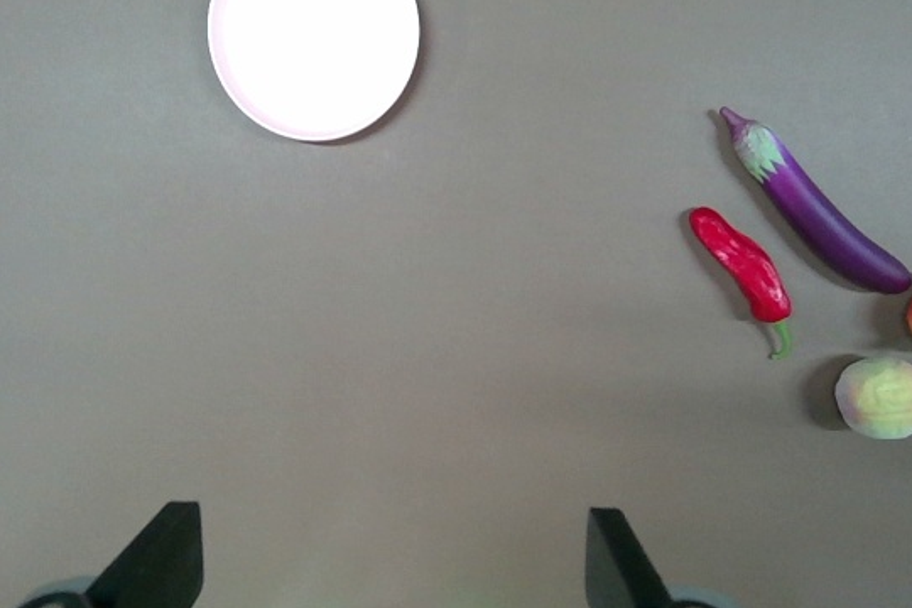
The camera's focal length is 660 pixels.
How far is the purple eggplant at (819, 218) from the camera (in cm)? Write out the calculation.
Actual span ≈ 23.0 cm
Edges: (728, 126), (893, 293)
Span in the image = √((893 - 728)² + (293 - 126)²) = 235 px
Distance = focal length · actual span / span in the image = 660 · 23.0 / 235 = 64.6 cm
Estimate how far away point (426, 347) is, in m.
0.676
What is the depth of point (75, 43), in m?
0.636
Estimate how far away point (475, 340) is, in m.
0.674
